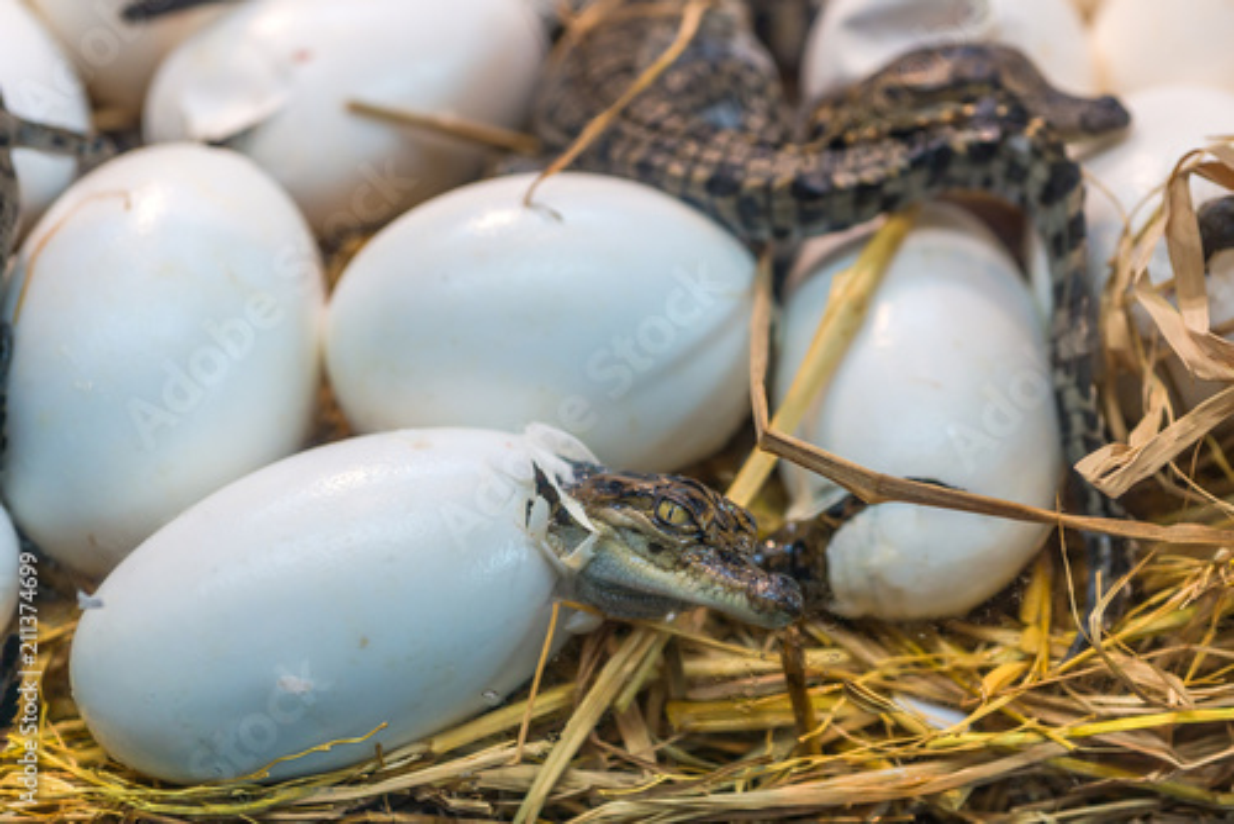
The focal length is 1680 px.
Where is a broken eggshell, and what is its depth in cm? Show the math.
Pixel: (324, 605)
Edge pixels: (82, 714), (591, 457)
Span in the image = sqrt((591 - 82)^2 + (714 - 457)^2) = 570 px
Actual span: about 7.6 cm
Depth = focal length * actual span / span in the image = 1680 * 7.6 / 570 = 22.4 cm
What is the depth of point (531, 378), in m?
0.25
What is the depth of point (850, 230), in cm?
28.8
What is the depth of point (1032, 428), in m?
0.25
